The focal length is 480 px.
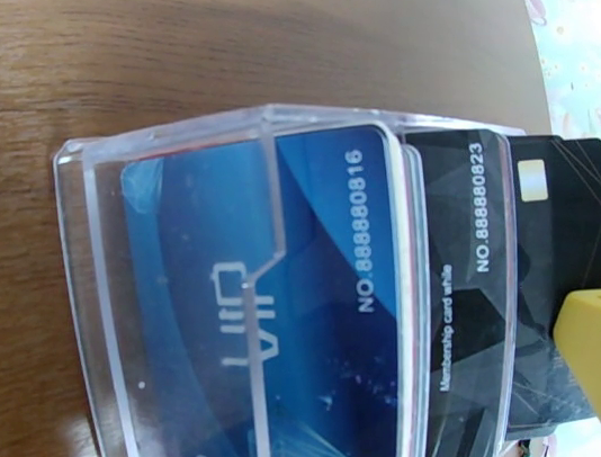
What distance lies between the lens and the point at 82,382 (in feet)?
0.298

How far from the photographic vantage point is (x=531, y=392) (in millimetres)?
120

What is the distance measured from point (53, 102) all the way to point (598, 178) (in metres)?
0.138

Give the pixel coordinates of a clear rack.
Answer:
[100,281]

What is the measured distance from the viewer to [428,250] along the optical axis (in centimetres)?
9.2

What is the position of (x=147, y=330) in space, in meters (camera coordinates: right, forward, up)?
(-0.030, 0.089, -0.020)

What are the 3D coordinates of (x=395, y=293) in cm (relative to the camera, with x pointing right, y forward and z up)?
(1.5, 7.4, -1.0)

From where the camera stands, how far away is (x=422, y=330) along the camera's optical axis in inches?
3.29

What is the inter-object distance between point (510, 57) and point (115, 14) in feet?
1.185

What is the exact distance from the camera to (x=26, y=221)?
8.3 cm

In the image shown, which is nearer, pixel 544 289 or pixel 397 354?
pixel 397 354

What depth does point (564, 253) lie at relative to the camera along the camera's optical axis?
11.6cm

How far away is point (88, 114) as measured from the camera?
93 mm

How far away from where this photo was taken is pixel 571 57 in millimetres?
496

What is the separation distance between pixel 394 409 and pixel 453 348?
2.6 centimetres

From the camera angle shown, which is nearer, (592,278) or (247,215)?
(247,215)

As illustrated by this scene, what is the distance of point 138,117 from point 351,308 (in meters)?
0.065

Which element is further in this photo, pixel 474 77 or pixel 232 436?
pixel 474 77
